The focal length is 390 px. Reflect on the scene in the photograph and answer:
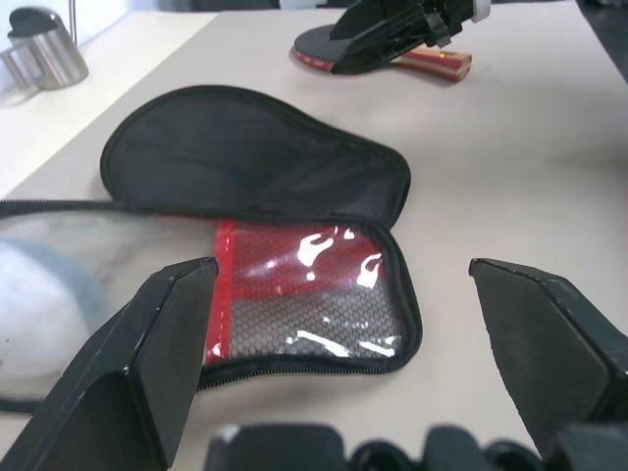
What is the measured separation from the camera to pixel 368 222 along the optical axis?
0.817 ft

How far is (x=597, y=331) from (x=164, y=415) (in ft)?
0.248

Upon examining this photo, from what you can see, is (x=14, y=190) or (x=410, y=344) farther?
(x=14, y=190)

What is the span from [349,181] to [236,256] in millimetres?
130

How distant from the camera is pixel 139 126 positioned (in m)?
0.407

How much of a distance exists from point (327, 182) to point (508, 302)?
0.249m

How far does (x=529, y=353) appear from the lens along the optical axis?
0.076 m

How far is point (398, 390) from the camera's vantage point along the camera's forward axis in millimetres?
201

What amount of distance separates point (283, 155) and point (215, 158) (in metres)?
0.063

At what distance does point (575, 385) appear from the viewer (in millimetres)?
64

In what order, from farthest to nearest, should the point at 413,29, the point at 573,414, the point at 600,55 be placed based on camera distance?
the point at 600,55 > the point at 413,29 > the point at 573,414

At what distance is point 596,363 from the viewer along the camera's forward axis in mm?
60

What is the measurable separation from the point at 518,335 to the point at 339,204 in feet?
0.745

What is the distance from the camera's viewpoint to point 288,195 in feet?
1.035

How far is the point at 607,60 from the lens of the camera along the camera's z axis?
435 millimetres

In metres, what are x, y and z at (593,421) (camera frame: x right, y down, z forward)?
(0.045, 0.029, 0.062)

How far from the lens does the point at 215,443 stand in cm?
5.3

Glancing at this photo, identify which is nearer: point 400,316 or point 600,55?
point 400,316

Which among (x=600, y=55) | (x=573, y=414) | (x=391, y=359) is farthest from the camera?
(x=600, y=55)

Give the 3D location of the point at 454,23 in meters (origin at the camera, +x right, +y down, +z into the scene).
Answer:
(0.106, -0.162, 0.285)

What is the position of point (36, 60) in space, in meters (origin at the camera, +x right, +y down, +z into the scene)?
(-0.387, -0.252, 0.533)

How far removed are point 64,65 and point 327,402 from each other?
60.7cm

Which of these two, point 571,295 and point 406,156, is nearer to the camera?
point 571,295
